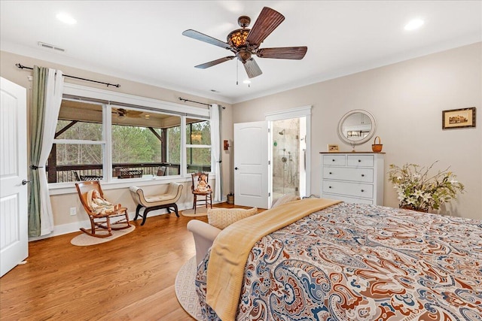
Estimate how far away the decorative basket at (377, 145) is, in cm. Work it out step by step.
Edges: (377, 135), (377, 152)
Actual size ≈ 25.7 cm
Size in pixels = 152 - 135 = 17 px
Focal length ≈ 220 px
Distance from the camera = focal length * actual size / size in pixels = 220 * 25.7 / 17 = 332.6 cm
